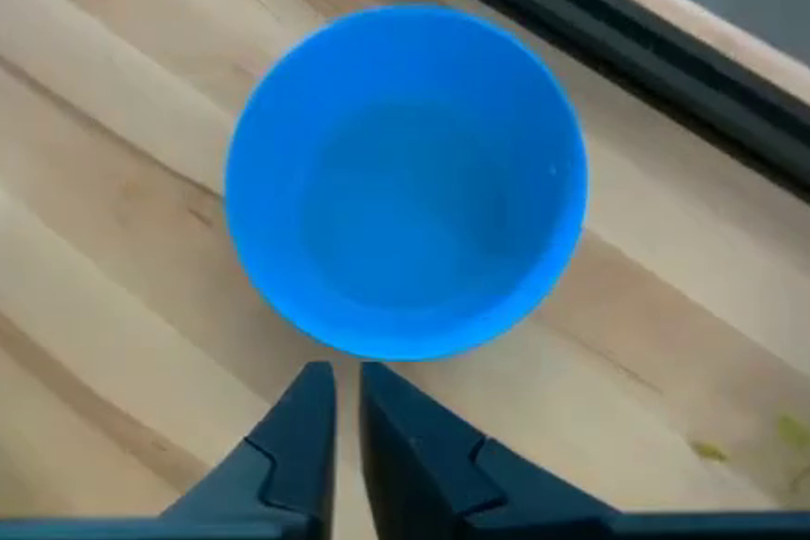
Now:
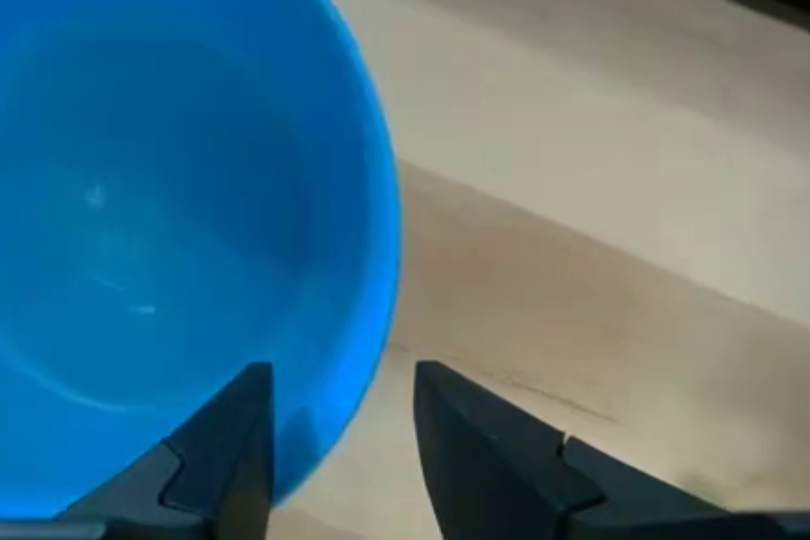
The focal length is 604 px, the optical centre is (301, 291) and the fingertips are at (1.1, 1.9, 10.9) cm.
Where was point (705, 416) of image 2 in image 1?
[714, 401]
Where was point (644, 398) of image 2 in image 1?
[679, 380]
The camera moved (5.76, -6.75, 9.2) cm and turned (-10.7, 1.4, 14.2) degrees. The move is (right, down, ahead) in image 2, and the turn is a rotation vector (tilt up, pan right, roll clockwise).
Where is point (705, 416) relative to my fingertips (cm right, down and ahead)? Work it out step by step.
In image 1: (714, 401)
Lens distortion: small
Without the rotation = (714, 401) rotated by (10.7, -1.4, -14.2) degrees = (693, 187)
Parallax in y = 187 - 416 = -229 px
Pixels from centre = 187 - 291 = -104 px
Depth = (focal length × move down - pixels from centre × move ahead) / parallax = (604 × (-6.75) - (-104) × 9.2) / (-229) = (-4077 - (-956.8)) / (-229) = -3120.2 / (-229) = 13.6 cm
Right of the camera = (x - centre x) × depth / focal length = (705 - 301) × 13.6 / 604 = 9.1 cm
Down from the camera = (y - centre y) × depth / focal length = (416 - 291) × 13.6 / 604 = 2.8 cm
From the fingertips = (right, down, depth) - fingertips = (9.1, 2.8, 13.6) - (1.1, 1.9, 10.9) = (8.0, 0.9, 2.7) cm
Between the fingers? no
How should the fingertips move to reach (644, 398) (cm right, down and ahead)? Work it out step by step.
In image 1: (679, 380)
Lens distortion: small
Without the rotation = (679, 380) rotated by (10.7, -1.4, -14.2) degrees = (657, 175)
Parallax in y = 175 - 398 = -223 px
Pixels from centre = 175 - 291 = -116 px
Depth = (focal length × move down - pixels from centre × move ahead) / parallax = (604 × (-6.75) - (-116) × 9.2) / (-223) = (-4077 - (-1067.2)) / (-223) = -3009.8 / (-223) = 13.5 cm
Right of the camera = (x - centre x) × depth / focal length = (644 - 301) × 13.5 / 604 = 7.7 cm
Down from the camera = (y - centre y) × depth / focal length = (398 - 291) × 13.5 / 604 = 2.4 cm
From the fingertips = (right, down, depth) - fingertips = (7.7, 2.4, 13.5) - (1.1, 1.9, 10.9) = (6.6, 0.5, 2.6) cm
Between the fingers? no
